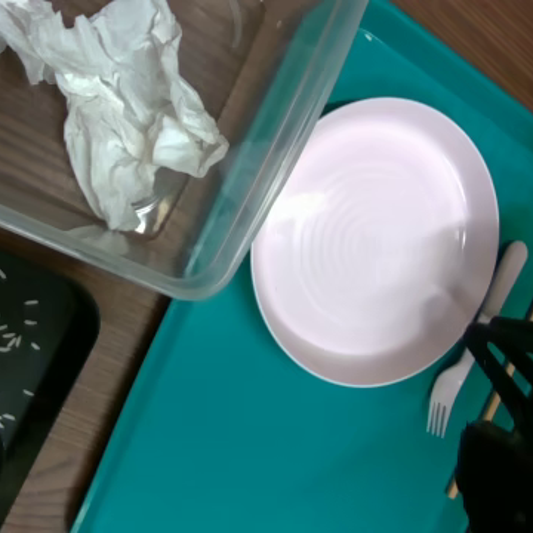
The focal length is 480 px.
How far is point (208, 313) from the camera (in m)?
0.301
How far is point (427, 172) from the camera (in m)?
0.326
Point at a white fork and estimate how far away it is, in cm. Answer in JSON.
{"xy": [452, 378], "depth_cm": 36.3}
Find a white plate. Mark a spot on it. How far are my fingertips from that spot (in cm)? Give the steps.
Where the fingertips would meet: at (226, 438), depth: about 9.5 cm
White plate: at (375, 245), depth: about 32.7 cm
Ahead = object depth - fingertip depth = 32.7 - 9.5 = 23.2 cm
Right of the fingertips: about 9.9 cm
Down from the fingertips: about -5.0 cm
Distance = sqrt(ahead^2 + right^2 + down^2) = sqrt(23.2^2 + 9.9^2 + (-5.0)^2) = 25.7 cm
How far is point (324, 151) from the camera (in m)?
0.299
